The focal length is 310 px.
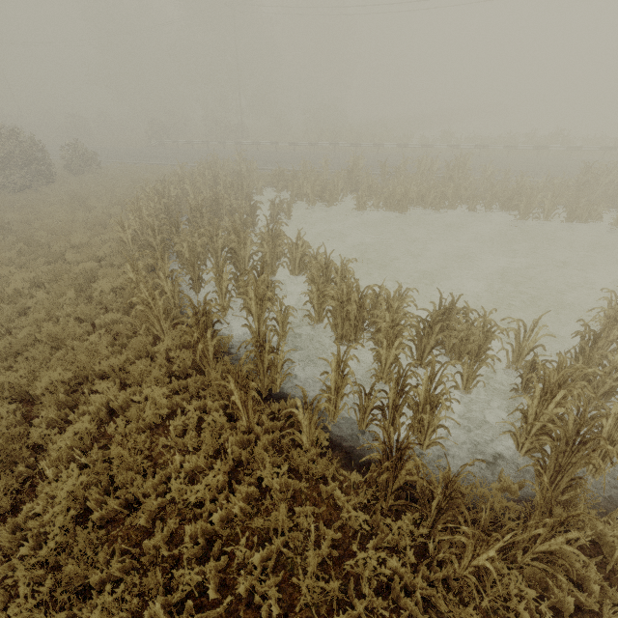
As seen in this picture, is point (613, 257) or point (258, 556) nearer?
point (258, 556)

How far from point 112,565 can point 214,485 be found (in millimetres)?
1394

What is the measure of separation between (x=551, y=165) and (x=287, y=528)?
85.3 feet

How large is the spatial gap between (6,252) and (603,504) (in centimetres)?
1755

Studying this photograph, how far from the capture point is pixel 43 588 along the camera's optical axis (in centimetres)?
353

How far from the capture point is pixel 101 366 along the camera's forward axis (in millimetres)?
6488

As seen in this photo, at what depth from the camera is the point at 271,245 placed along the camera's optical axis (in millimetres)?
10375

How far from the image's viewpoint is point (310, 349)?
7.82 m

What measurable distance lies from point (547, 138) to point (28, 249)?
34.6 metres

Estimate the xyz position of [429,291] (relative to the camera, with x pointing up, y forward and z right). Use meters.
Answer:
(0.60, 10.42, 4.05)

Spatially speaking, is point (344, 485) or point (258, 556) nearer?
point (258, 556)

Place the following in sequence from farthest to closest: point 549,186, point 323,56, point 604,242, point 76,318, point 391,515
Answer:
point 323,56 > point 549,186 > point 604,242 > point 76,318 > point 391,515

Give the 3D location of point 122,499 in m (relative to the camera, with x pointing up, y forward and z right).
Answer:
(-2.84, 4.61, -2.78)

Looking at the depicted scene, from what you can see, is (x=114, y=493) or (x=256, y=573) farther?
(x=114, y=493)

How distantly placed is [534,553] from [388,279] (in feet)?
27.9

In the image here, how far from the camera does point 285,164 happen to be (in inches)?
944

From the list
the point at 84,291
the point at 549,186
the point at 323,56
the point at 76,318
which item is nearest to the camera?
the point at 76,318

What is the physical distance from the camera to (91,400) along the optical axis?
5781mm

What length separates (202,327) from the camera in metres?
5.75

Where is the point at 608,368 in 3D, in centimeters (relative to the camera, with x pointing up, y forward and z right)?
(-102, 530, 514)
